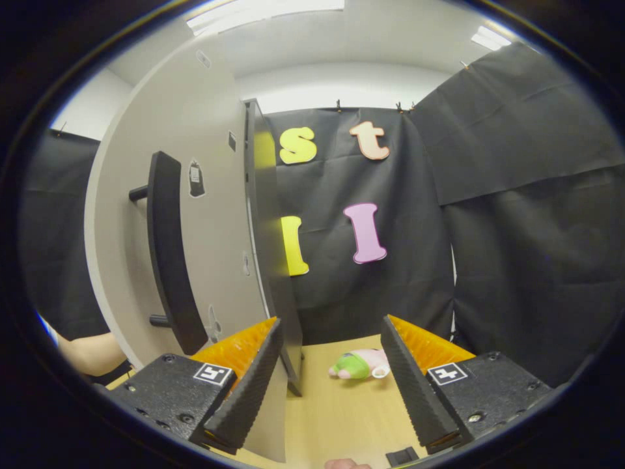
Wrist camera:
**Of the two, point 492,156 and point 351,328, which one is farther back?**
point 351,328

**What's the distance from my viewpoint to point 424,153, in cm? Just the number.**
93.4

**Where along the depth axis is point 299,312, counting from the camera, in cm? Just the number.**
94.9

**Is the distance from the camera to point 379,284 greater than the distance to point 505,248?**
yes

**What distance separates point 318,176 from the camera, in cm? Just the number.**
101.7

